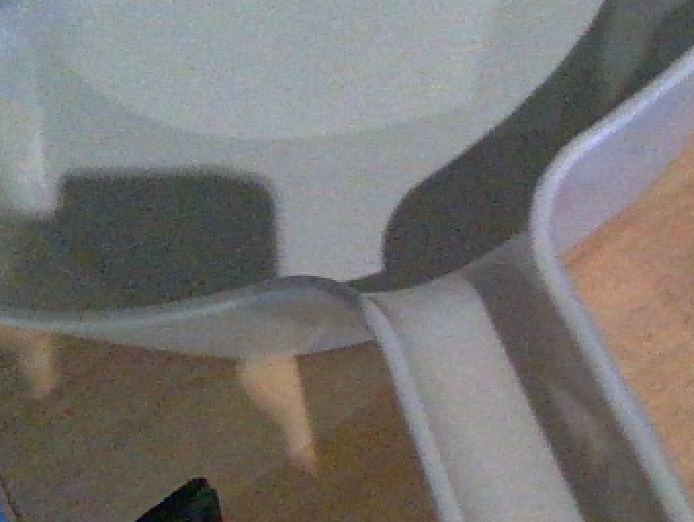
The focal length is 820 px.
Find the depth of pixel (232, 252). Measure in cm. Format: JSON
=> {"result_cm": 21.5}
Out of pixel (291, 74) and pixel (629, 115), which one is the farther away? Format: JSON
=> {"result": "pixel (291, 74)"}
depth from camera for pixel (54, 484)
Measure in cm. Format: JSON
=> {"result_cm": 20.8}
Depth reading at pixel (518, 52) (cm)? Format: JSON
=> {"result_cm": 21.2}
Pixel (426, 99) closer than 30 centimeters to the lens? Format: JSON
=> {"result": true}
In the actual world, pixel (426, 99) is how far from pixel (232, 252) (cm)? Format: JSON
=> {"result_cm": 6.3}
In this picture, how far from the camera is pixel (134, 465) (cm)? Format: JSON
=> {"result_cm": 20.4}
